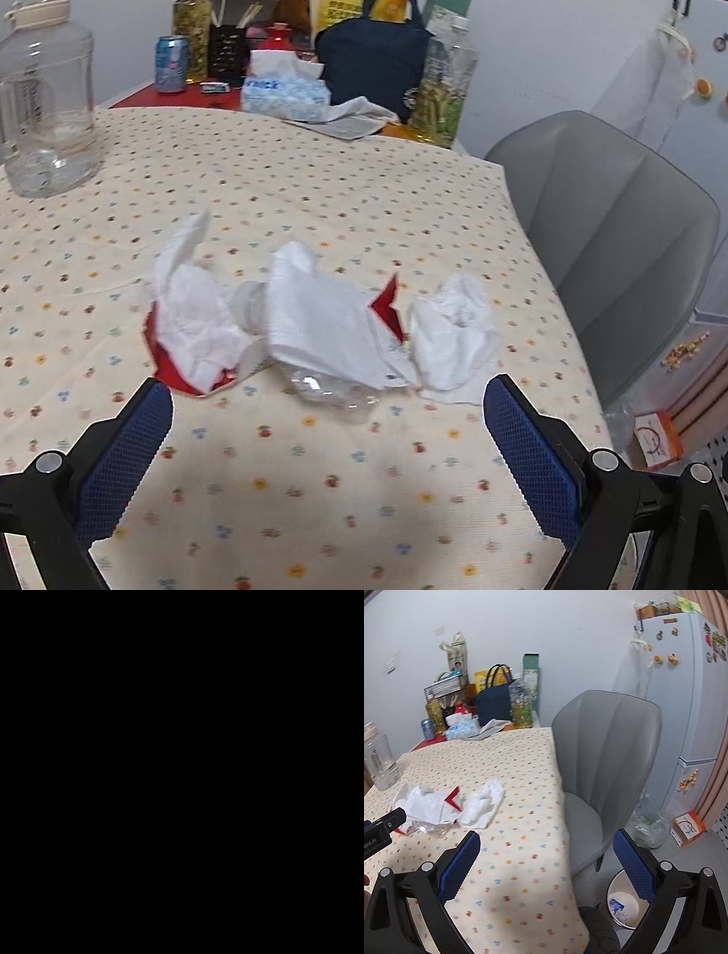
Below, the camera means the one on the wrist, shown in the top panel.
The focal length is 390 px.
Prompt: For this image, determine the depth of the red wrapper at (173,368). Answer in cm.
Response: 19.0 cm

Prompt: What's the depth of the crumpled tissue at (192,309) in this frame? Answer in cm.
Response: 19.8 cm

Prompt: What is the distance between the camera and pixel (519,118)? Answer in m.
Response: 1.003 m

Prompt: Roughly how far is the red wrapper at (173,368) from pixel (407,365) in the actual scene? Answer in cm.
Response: 14.5 cm

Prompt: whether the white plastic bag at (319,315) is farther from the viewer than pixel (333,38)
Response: No

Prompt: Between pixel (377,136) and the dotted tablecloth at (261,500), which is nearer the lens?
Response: The dotted tablecloth at (261,500)

